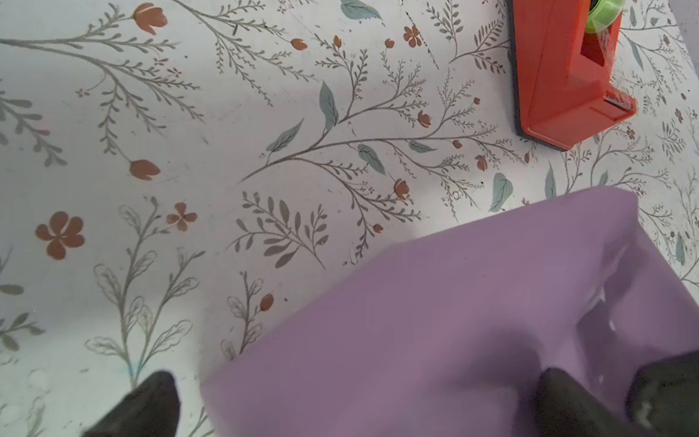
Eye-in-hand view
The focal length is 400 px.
Between point (530, 136) and point (304, 120), the greater distance from the camera belongs to point (530, 136).
Out of point (88, 383) and point (234, 56), closest to the camera is point (88, 383).
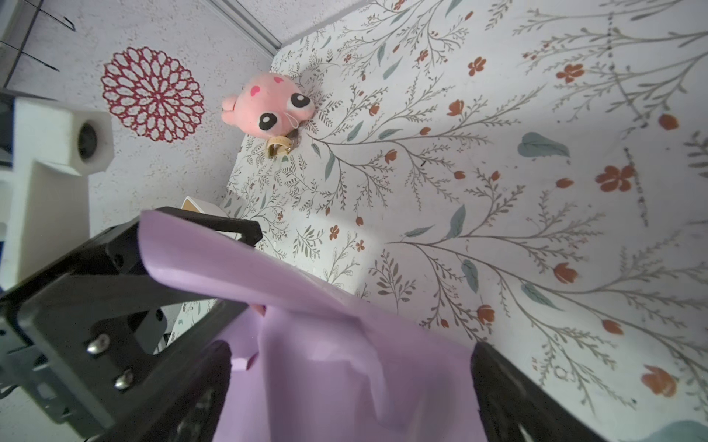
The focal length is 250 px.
Between point (59, 169) and point (425, 62), the greater distance from the camera belongs to point (425, 62).
Out of point (456, 298) and point (148, 183), closest to the camera is point (456, 298).
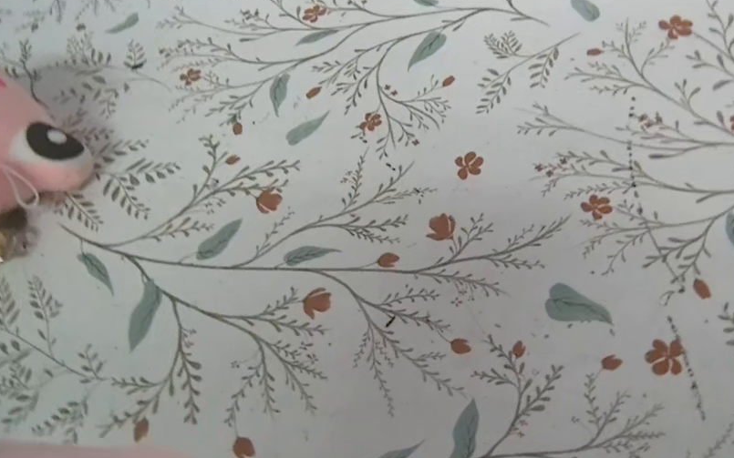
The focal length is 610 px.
Between point (119, 72) and point (146, 436), the greater distance from the camera belongs to point (119, 72).
Out of point (89, 77) and point (110, 250), closest to the camera is point (110, 250).
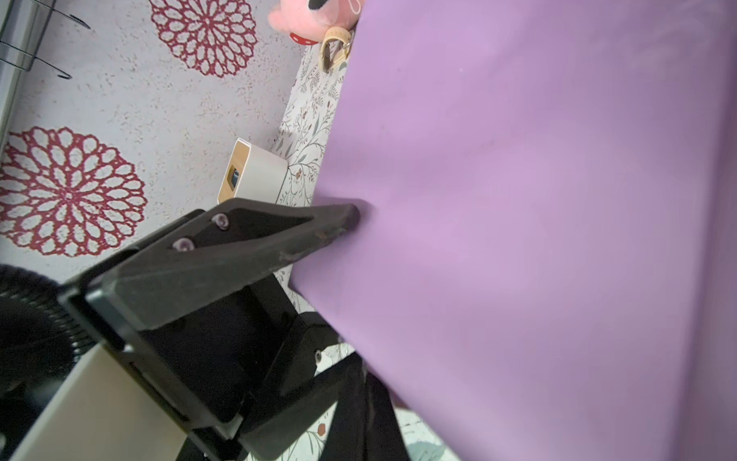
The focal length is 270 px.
Between point (66, 39) and point (165, 255), the greater distance from the camera belongs to point (66, 39).
Out of point (143, 383) and point (220, 158), closest to the camera is point (143, 383).
